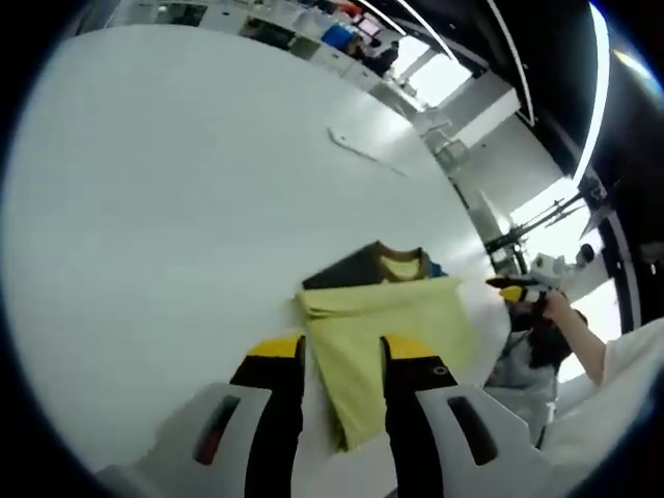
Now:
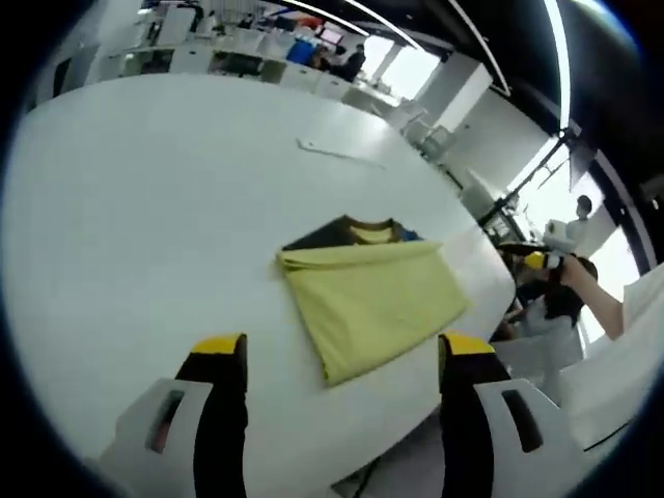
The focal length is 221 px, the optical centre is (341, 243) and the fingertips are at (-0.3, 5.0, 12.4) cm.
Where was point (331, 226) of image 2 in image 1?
[361, 253]
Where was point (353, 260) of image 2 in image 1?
[379, 305]
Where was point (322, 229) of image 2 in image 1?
[351, 257]
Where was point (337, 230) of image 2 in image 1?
[366, 257]
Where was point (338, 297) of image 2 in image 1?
[363, 353]
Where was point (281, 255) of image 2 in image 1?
[304, 296]
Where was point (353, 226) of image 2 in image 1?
[383, 256]
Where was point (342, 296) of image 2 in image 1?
[367, 351]
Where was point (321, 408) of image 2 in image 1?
[329, 471]
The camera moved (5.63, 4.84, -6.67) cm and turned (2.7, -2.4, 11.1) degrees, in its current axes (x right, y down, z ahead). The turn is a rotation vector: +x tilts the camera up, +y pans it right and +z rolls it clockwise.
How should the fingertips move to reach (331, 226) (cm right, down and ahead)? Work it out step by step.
In image 1: (361, 253)
Lens distortion: small
Corrected for the turn = (361, 253) rotated by (-2.7, 2.4, -11.1) degrees = (373, 259)
Disparity in x = 373 - 331 = 42 px
Pixels from centre = 373 - 341 = 32 px
Depth = (focal length * move right - pixels from centre * move ahead) / disparity = (221 * 5.63 - 32 * (-6.67)) / 42 = (1244.23 - (-213.44)) / 42 = 1457.67 / 42 = 34.7 cm
Right of the camera = (x - centre x) * depth / focal length = (331 - 341) * 34.7 / 221 = -1.6 cm
Down from the camera = (y - centre y) * depth / focal length = (226 - 243) * 34.7 / 221 = -2.7 cm
From the fingertips = (right, down, depth) - fingertips = (-1.6, -2.7, 34.7) - (-0.3, 5.0, 12.4) = (-1.3, -7.7, 22.3) cm
Would the fingertips close on that exact spot? no
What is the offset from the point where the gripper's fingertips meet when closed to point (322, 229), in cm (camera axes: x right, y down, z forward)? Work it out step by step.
In image 1: (351, 257)
Lens distortion: small
Corrected for the turn = (351, 257) rotated by (-2.7, 2.4, -11.1) degrees = (364, 264)
Disparity in x = 364 - 322 = 42 px
Pixels from centre = 364 - 341 = 23 px
Depth = (focal length * move right - pixels from centre * move ahead) / disparity = (221 * 5.63 - 23 * (-6.67)) / 42 = (1244.23 - (-153.41)) / 42 = 1397.64 / 42 = 33.3 cm
Right of the camera = (x - centre x) * depth / focal length = (322 - 341) * 33.3 / 221 = -2.9 cm
Down from the camera = (y - centre y) * depth / focal length = (229 - 243) * 33.3 / 221 = -2.1 cm
From the fingertips = (right, down, depth) - fingertips = (-2.9, -2.1, 33.3) - (-0.3, 5.0, 12.4) = (-2.6, -7.1, 20.9) cm
Would the fingertips close on that exact spot? no
